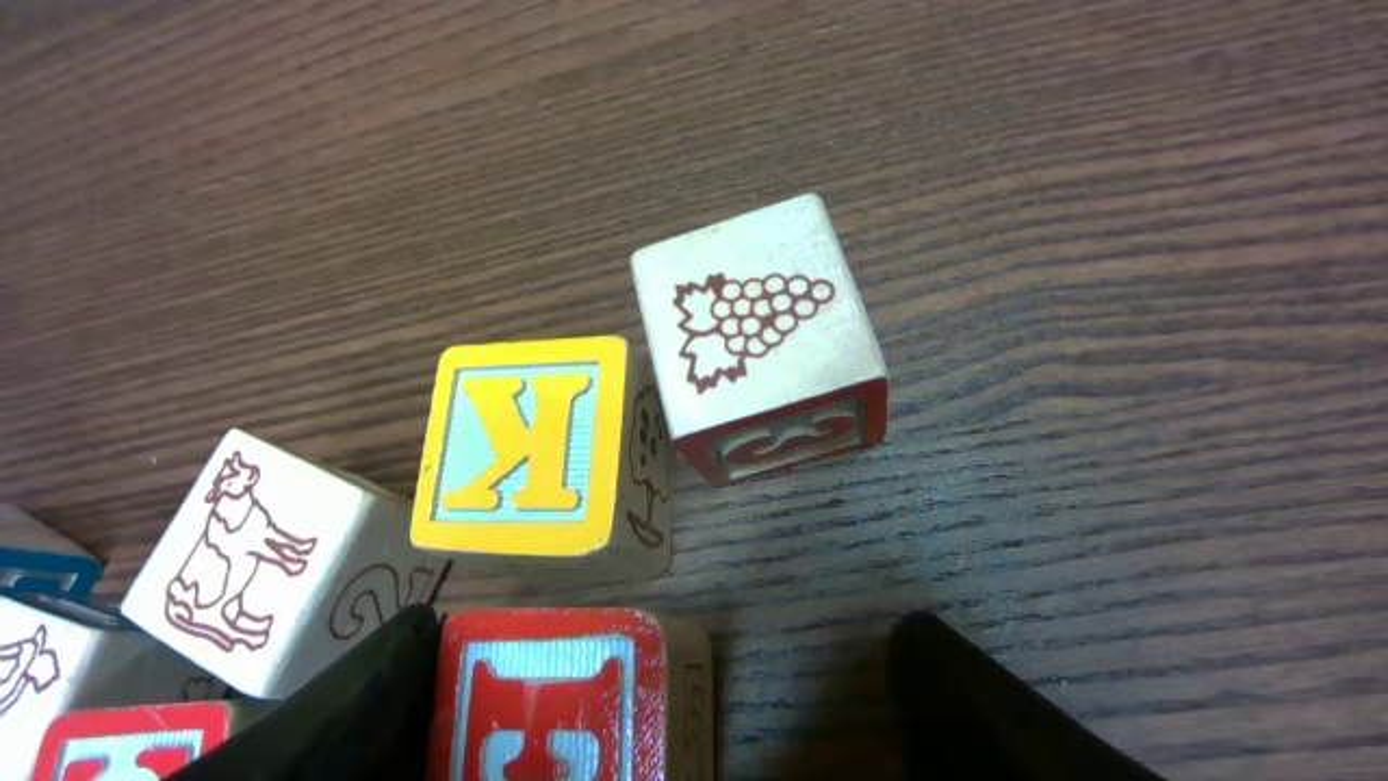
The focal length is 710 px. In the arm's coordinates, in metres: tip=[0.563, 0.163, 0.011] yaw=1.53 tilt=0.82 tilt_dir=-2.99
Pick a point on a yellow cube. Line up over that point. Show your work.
Yellow cube: pixel (547, 463)
Going straight down, the gripper lands at: (686, 645)
Offset right in the picture ≈ -0.017 m
Offset up in the picture ≈ 0.022 m
Picture right, in the arm's axes = (cos(yaw), sin(yaw)) = (cos(1.53), sin(1.53)) = (0.041, 0.999)
Picture up, in the arm's axes = (-sin(yaw), cos(yaw)) = (-0.999, 0.041)
Move = offset right * picture right + offset up * picture up = -0.017 * (0.041, 0.999) + 0.022 * (-0.999, 0.041) = (-0.023, -0.016) m
Goal = tip + move = (0.563, 0.163) + (-0.023, -0.016) = (0.540, 0.147) m
Length of the move = sqrt((-0.023)^2 + (-0.016)^2) = 0.028 m
Lined up before moving (within 0.02 m)? 0.028 >= 0.02, so no
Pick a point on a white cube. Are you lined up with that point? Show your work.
White cube: pixel (287, 567)
Going straight down, the gripper lands at: (686, 645)
Offset right in the picture ≈ -0.055 m
Offset up in the picture ≈ 0.009 m
Picture right, in the arm's axes = (cos(yaw), sin(yaw)) = (cos(1.53), sin(1.53)) = (0.041, 0.999)
Picture up, in the arm's axes = (-sin(yaw), cos(yaw)) = (-0.999, 0.041)
Move = offset right * picture right + offset up * picture up = -0.055 * (0.041, 0.999) + 0.009 * (-0.999, 0.041) = (-0.011, -0.055) m
Goal = tip + move = (0.563, 0.163) + (-0.011, -0.055) = (0.552, 0.108) m
Length of the move = sqrt((-0.011)^2 + (-0.055)^2) = 0.056 m
Lined up (within 0.02 m)? 0.056 >= 0.02, so no
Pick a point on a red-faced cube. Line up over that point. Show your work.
Red-faced cube: pixel (768, 361)
Going straight down, the gripper lands at: (686, 645)
Offset right in the picture ≈ 0.014 m
Offset up in the picture ≈ 0.036 m
Picture right, in the arm's axes = (cos(yaw), sin(yaw)) = (cos(1.53), sin(1.53)) = (0.041, 0.999)
Picture up, in the arm's axes = (-sin(yaw), cos(yaw)) = (-0.999, 0.041)
Move = offset right * picture right + offset up * picture up = 0.014 * (0.041, 0.999) + 0.036 * (-0.999, 0.041) = (-0.035, 0.015) m
Goal = tip + move = (0.563, 0.163) + (-0.035, 0.015) = (0.528, 0.178) m
Length of the move = sqrt((-0.035)^2 + 0.015^2) = 0.038 m
Lined up before moving (within 0.02 m)? 0.038 >= 0.02, so no
